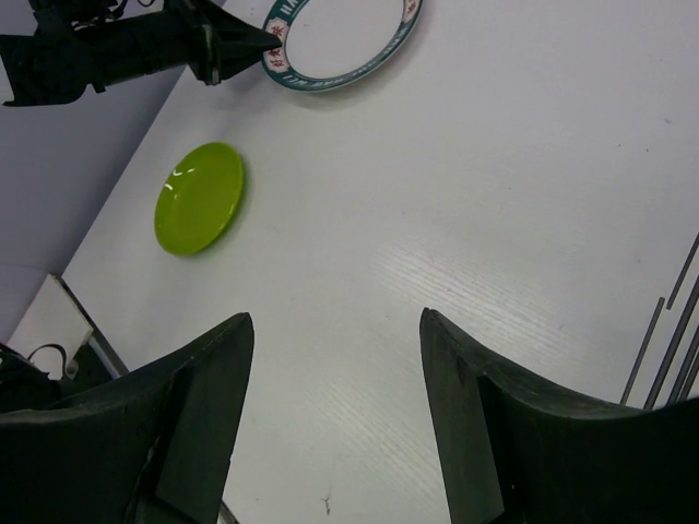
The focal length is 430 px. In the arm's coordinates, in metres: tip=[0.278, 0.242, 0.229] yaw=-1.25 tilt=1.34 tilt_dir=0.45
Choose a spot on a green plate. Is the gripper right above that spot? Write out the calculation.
Green plate: pixel (200, 197)
Going straight down, the gripper lands at: (485, 393)
Error right in the image ≈ -0.309 m
Error up in the image ≈ 0.260 m
Image right, in the arm's axes = (cos(yaw), sin(yaw)) = (cos(-1.25), sin(-1.25)) = (0.315, -0.949)
Image up, in the arm's axes = (-sin(yaw), cos(yaw)) = (0.949, 0.315)
Move = error right × image right + error up × image up = -0.309 × (0.315, -0.949) + 0.260 × (0.949, 0.315) = (0.149, 0.375) m
Goal = tip + move = (0.278, 0.242) + (0.149, 0.375) = (0.427, 0.617) m
Distance to move = √(0.149² + 0.375²) = 0.404 m
Lined up (within 0.02 m)? 0.404 ≥ 0.02, so no
